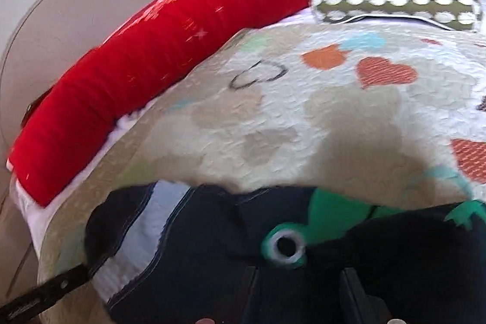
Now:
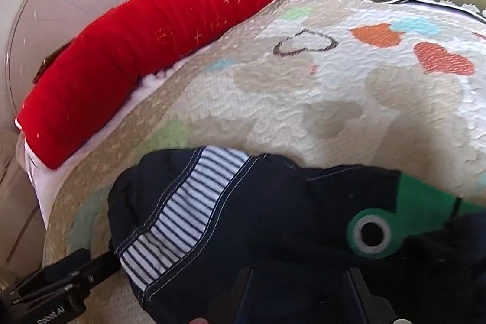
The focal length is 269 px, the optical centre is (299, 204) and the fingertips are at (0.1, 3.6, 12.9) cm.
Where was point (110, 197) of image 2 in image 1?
[86, 230]
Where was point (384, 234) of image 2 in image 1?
[297, 246]
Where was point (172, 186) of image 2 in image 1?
[130, 218]
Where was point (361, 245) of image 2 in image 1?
[277, 257]
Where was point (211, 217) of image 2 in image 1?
[159, 241]
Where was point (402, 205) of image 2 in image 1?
[314, 217]
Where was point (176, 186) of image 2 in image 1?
[134, 218]
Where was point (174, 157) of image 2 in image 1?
[132, 193]
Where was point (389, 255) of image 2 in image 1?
[303, 265]
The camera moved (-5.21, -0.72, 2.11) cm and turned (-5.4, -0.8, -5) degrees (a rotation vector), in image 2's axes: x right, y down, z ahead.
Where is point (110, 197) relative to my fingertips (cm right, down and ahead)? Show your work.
Same point in image 1: (86, 230)
Lens distortion: too large to triangulate
Depth by eye ~ 19.6 cm
Right of the camera ~ -16.9 cm
Down from the camera ~ -0.7 cm
From the fingertips = (right, down, depth) - fingertips = (-16.9, -0.7, 19.6) - (0.1, 3.6, 12.9) = (-17.0, -4.3, 6.7) cm
Would the fingertips close on that exact spot? no
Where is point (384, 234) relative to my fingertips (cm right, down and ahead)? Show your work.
Same point in image 1: (297, 246)
Lens distortion: small
Corrected for the turn = (297, 246) rotated by (5.4, 0.8, 5) degrees = (298, 220)
Disparity in x = 298 - 384 = -86 px
Pixels from centre = 298 - 299 = -1 px
Depth = (focal length * move right - pixels from centre * move ahead) / disparity = (269 * (-5.21) - (-1) * 2.11) / (-86) = (-1401.49 - (-2.11)) / (-86) = -1399.38 / (-86) = 16.3 cm
Right of the camera ~ 5.4 cm
Down from the camera ~ 1.9 cm
From the fingertips = (right, down, depth) - fingertips = (5.4, 1.9, 16.3) - (0.1, 3.6, 12.9) = (5.3, -1.7, 3.4) cm
Would the fingertips close on that exact spot? no
